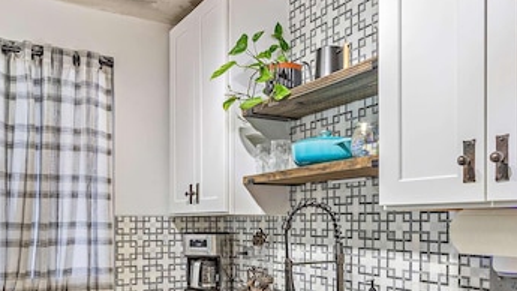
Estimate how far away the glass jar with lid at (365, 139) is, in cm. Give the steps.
Endpoints: (363, 121), (363, 156)
True span ≈ 12.4 cm
Span in pixels = 156 − 121 = 35 px
Focal length ≈ 520 px
Depth = focal length × true span / span in pixels = 520 × 12.4 / 35 = 184.2 cm
